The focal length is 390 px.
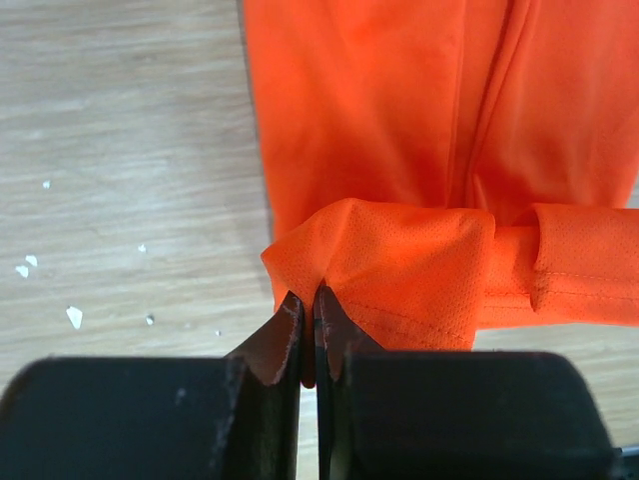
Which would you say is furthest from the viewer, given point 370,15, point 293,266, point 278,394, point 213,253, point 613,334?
point 613,334

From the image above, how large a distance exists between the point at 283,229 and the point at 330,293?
0.347ft

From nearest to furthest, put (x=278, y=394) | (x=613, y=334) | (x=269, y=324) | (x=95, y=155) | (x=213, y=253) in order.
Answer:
(x=278, y=394) < (x=269, y=324) < (x=95, y=155) < (x=213, y=253) < (x=613, y=334)

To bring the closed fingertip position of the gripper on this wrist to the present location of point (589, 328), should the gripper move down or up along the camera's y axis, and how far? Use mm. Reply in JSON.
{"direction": "down", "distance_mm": 48}

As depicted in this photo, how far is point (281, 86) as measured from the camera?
197 millimetres

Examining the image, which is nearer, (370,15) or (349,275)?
(349,275)

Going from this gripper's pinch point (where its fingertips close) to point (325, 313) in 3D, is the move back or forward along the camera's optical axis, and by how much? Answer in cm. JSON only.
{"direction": "back", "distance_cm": 4.1}

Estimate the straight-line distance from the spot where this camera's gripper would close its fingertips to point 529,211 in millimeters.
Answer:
90

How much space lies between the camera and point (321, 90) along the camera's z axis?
0.650 feet

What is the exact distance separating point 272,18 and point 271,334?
0.15 m

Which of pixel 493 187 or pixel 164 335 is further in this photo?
pixel 164 335

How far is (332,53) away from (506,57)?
8.9cm

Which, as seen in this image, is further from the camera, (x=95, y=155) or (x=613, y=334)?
(x=613, y=334)

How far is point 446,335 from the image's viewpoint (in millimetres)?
135

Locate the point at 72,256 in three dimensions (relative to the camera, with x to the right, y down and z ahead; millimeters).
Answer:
(-149, 9, 233)

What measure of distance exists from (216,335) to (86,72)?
173 mm

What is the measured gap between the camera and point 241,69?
0.20 metres

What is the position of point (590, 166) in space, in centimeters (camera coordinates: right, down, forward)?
(15.9, -4.5, 22.9)

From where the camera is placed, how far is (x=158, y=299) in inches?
9.92

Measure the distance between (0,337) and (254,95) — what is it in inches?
9.07

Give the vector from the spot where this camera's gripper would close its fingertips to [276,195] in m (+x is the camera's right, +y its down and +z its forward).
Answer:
(-0.022, -0.045, 0.073)

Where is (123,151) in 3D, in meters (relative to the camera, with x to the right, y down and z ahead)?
(-0.105, -0.048, 0.208)

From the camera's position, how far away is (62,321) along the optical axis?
25.3 centimetres

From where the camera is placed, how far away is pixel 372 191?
22.2cm

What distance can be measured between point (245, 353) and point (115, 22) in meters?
0.18

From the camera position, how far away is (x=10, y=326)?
0.825 feet

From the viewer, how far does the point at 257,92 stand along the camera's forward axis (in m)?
0.20
